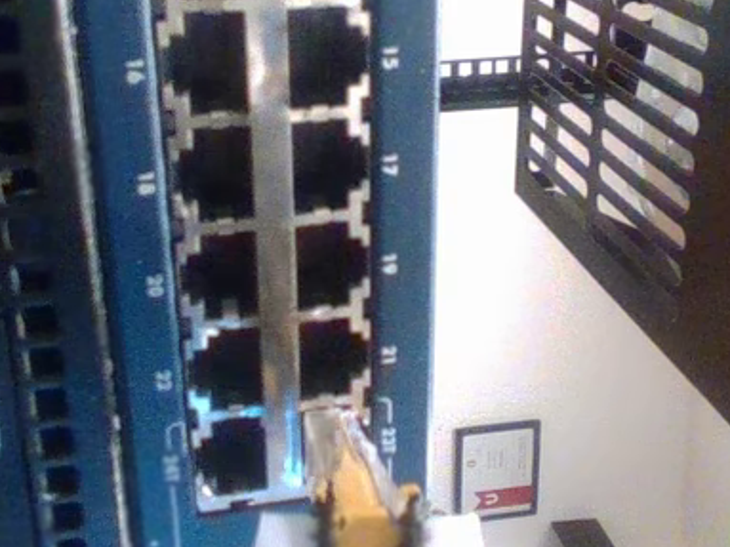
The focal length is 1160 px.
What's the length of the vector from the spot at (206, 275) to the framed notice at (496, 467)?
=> 387.3 cm.
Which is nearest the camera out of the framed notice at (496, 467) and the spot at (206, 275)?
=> The spot at (206, 275).
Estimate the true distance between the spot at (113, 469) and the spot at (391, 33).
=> 6.6 cm.
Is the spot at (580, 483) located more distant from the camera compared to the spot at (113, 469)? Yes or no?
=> Yes.
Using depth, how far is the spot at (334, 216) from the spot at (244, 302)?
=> 1.7 cm.
